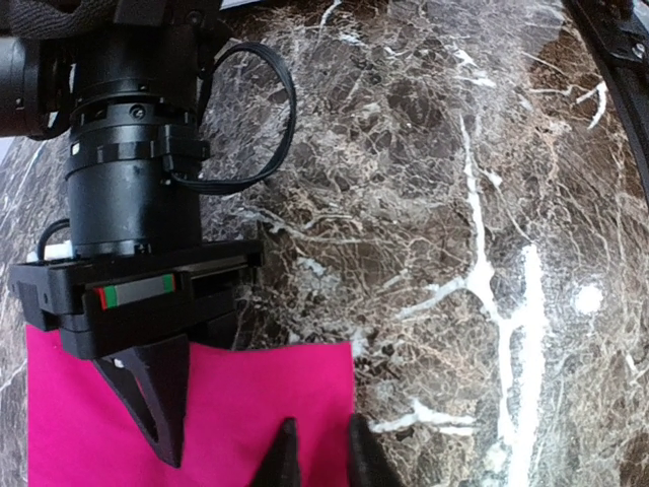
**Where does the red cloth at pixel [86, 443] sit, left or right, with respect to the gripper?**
The red cloth at pixel [86, 443]? left.

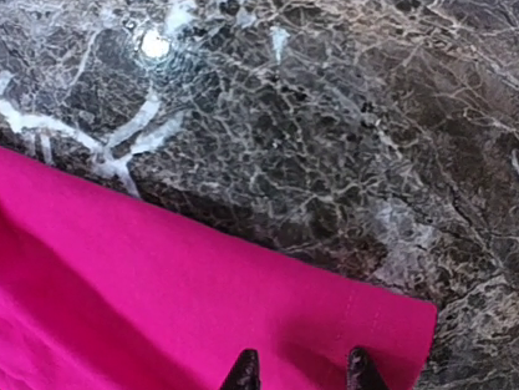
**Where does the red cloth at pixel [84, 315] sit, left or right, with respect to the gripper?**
The red cloth at pixel [84, 315]? left.

